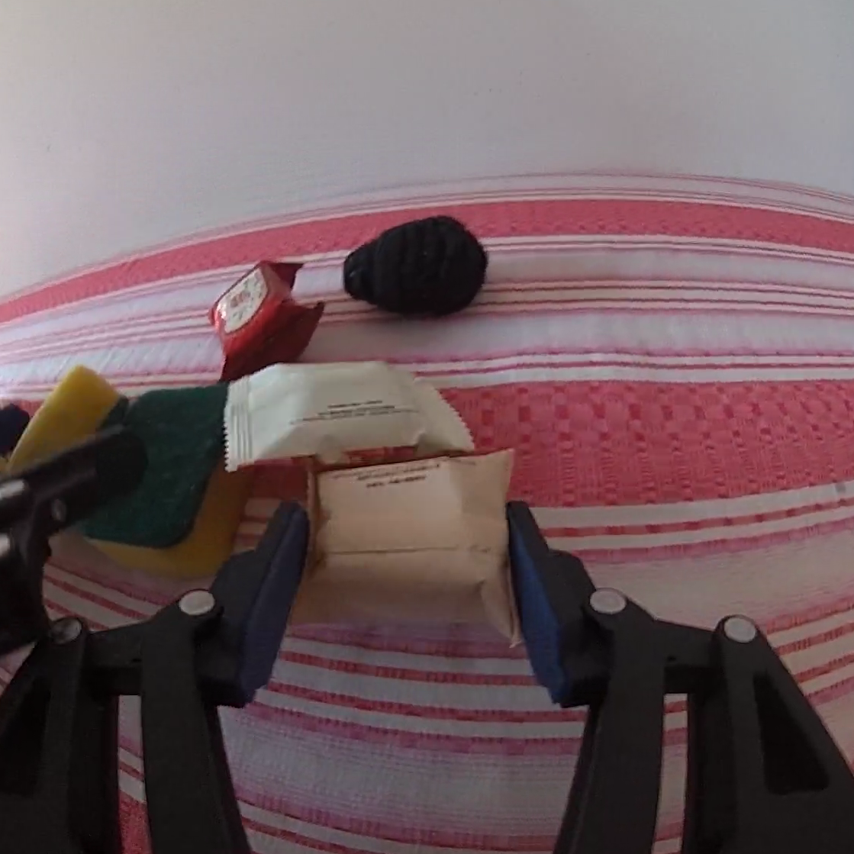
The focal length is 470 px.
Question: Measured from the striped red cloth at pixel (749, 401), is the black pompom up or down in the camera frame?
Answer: up

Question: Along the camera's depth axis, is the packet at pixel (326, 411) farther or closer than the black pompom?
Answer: closer

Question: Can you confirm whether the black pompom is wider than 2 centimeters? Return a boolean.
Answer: true

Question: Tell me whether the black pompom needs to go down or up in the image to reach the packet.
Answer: down

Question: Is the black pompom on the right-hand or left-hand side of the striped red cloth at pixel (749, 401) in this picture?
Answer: left

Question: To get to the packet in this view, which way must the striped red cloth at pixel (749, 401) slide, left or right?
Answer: left

